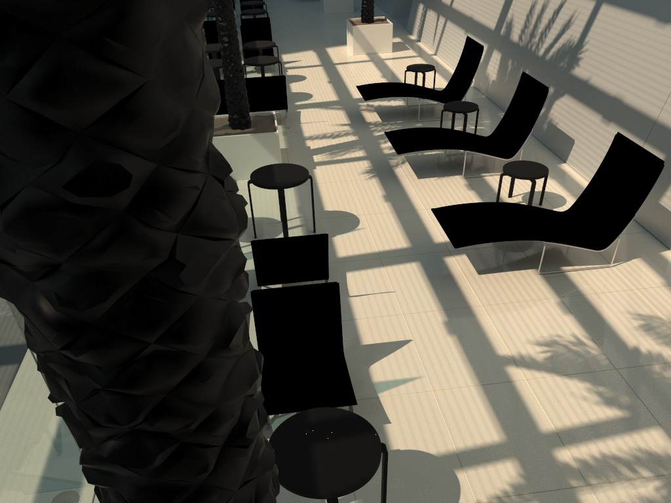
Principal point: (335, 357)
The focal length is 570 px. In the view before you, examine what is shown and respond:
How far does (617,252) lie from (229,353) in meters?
6.87

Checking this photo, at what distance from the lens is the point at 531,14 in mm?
9767

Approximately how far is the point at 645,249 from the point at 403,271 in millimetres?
2801

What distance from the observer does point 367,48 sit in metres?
14.2

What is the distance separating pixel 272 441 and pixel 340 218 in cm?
459

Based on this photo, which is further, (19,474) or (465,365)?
(465,365)

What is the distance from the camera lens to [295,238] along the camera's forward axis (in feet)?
17.1

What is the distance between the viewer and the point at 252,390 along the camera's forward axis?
0.70m

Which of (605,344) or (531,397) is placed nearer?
(531,397)

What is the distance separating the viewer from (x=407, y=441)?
4.41 m

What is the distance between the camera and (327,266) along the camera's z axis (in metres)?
5.55

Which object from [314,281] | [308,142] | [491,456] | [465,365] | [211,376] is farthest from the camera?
[308,142]

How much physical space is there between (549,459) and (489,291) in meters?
2.27

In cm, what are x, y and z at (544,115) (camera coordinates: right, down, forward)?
(336, -390, 919)

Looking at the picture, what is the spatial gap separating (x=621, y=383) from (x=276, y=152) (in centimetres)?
572

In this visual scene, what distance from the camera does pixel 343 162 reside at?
8842 mm

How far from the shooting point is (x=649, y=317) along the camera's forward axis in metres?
5.53

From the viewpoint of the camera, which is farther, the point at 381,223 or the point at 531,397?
the point at 381,223

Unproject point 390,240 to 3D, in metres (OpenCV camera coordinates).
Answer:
(0.67, -1.42, 6.89)

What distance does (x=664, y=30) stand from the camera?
6.77 m

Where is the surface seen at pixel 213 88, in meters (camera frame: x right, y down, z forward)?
(-0.11, -0.24, 0.50)

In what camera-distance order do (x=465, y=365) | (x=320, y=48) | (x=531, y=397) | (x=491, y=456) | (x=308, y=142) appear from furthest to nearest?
(x=320, y=48) → (x=308, y=142) → (x=465, y=365) → (x=531, y=397) → (x=491, y=456)

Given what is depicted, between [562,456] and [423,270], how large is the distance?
2776 millimetres
